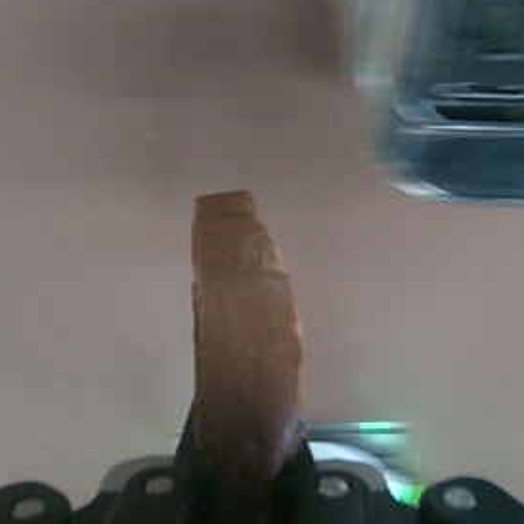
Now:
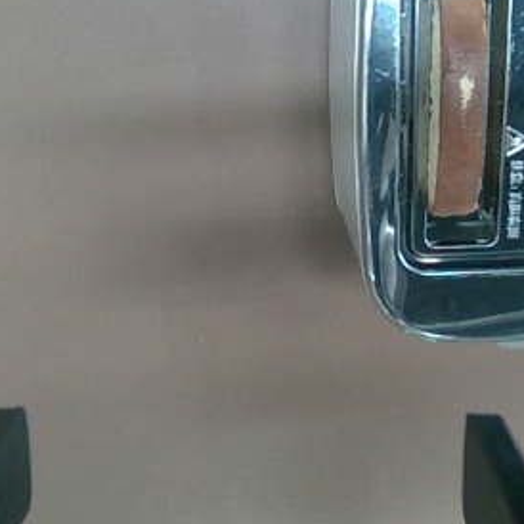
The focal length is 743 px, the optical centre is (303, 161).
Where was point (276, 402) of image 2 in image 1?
hidden
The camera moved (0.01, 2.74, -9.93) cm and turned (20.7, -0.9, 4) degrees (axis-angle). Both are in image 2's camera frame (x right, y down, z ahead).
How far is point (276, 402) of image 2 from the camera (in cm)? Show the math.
In image 1: hidden, so can't triangulate
Depth by eye ≈ 58.3 cm
